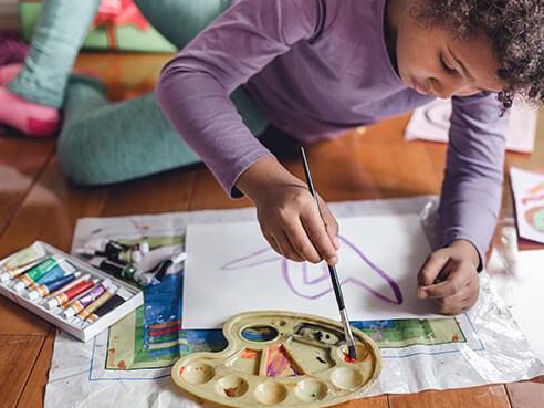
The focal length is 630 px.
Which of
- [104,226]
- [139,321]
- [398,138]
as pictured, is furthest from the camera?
[398,138]

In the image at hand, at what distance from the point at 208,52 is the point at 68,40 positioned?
1.41 ft

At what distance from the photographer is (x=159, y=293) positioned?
735mm

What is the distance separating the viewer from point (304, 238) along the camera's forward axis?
0.59 meters

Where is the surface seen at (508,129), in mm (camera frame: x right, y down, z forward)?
(410, -129, 1096)

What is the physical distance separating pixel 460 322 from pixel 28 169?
0.69 metres

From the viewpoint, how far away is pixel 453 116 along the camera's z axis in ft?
2.82

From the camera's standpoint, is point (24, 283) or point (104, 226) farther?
point (104, 226)

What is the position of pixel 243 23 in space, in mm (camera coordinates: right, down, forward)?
(-31, -198, 693)

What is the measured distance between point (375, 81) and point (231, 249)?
278 mm

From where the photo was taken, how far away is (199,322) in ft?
2.26

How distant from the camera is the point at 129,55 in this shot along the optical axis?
52.9 inches

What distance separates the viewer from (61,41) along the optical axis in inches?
40.3

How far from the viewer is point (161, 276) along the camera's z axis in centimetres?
75

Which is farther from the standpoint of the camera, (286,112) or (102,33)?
(102,33)

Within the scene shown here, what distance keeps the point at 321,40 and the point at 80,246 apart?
1.32 ft

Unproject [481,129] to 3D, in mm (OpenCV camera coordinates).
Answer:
(277, -98, 833)

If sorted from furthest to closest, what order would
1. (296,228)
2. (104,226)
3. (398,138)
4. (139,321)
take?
1. (398,138)
2. (104,226)
3. (139,321)
4. (296,228)

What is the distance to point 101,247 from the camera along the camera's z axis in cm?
80

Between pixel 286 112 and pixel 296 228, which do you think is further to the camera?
pixel 286 112

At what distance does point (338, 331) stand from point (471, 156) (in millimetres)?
322

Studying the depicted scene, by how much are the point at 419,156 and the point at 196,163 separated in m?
0.36

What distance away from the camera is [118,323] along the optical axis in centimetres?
69
